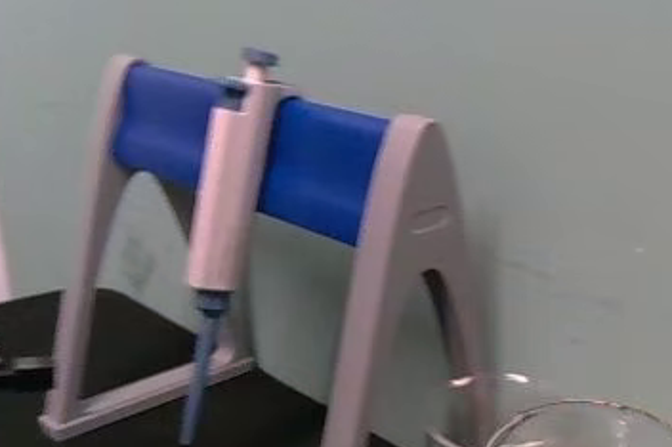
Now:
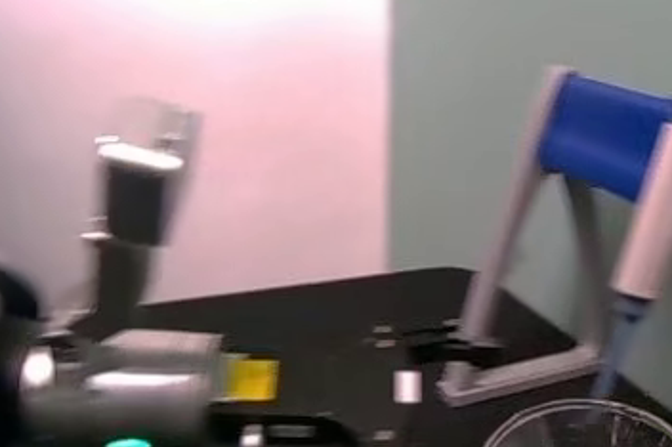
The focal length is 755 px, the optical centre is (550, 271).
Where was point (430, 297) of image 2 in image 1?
[40, 325]
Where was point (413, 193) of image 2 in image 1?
[24, 212]
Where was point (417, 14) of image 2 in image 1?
out of view
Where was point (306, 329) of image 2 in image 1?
out of view
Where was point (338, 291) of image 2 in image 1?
out of view
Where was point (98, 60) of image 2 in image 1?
out of view
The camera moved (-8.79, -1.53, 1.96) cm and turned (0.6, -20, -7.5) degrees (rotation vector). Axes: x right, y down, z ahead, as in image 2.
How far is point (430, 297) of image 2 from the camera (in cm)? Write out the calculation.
Same point in image 1: (40, 325)
Lens distortion: too large to triangulate
Depth by eye ~ 81.8 cm
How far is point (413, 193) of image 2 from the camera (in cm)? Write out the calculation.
Same point in image 1: (24, 212)
Lens distortion: too large to triangulate
Depth by eye ~ 107.0 cm
